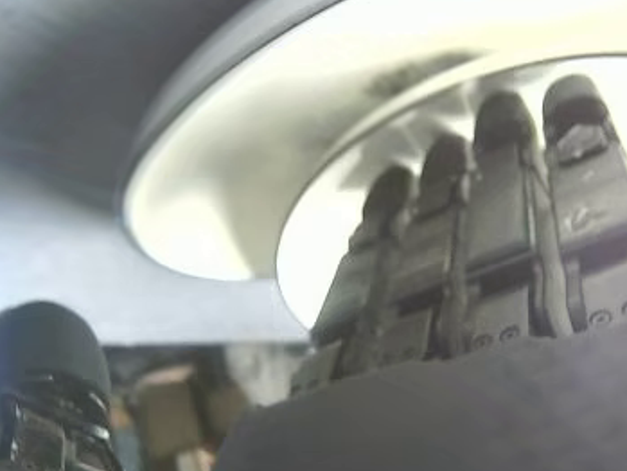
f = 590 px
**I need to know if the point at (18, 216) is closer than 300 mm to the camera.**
Yes.

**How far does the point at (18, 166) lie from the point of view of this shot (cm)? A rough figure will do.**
Approximately 17 cm.

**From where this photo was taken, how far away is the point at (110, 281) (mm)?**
Approximately 282 mm.

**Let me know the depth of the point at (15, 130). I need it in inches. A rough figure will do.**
Approximately 6 in.

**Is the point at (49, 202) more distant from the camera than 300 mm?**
No.

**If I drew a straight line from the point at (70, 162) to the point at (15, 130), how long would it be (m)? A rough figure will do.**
Approximately 0.02 m.

